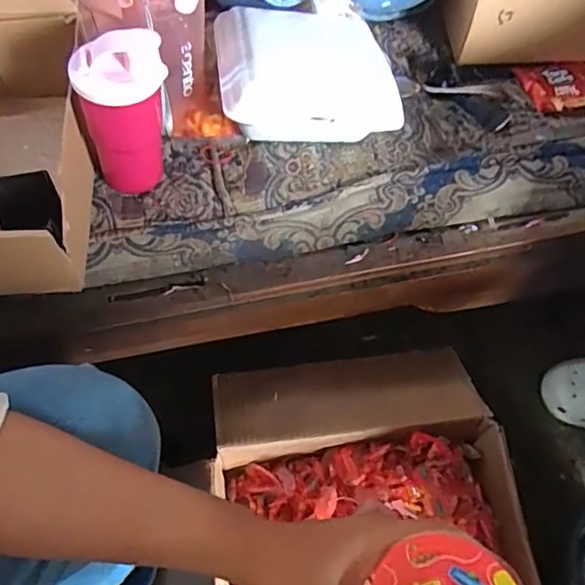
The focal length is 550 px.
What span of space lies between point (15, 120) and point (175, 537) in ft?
1.59

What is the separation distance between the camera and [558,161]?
1.983 feet

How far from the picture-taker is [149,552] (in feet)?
0.98

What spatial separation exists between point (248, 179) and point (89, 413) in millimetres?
299

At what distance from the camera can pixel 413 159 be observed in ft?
1.94

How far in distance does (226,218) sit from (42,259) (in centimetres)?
18.3

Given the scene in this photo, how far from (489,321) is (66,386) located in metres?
0.68

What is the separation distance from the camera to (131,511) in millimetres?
301

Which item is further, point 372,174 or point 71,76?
point 372,174

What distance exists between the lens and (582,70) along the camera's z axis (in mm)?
689

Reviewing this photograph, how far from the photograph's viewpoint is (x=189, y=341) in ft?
2.00

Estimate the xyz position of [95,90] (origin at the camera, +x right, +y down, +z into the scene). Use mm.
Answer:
(-165, -168, 443)

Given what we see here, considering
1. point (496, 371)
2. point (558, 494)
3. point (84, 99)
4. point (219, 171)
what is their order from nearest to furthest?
point (84, 99) → point (219, 171) → point (558, 494) → point (496, 371)

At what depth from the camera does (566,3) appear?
63.5 centimetres

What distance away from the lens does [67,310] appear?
0.54 metres

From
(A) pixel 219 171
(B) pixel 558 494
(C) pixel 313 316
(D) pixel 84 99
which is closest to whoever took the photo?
(D) pixel 84 99

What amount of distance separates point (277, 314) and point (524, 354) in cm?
46.0

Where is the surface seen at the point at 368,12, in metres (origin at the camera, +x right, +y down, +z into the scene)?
(0.094, -0.355, 0.697)

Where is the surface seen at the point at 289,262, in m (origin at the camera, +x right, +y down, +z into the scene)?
(-0.004, -0.033, 0.581)

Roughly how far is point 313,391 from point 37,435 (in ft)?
1.38

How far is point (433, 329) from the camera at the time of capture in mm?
887

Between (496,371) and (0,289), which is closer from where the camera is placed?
(0,289)

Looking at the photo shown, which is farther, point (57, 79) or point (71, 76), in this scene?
point (57, 79)
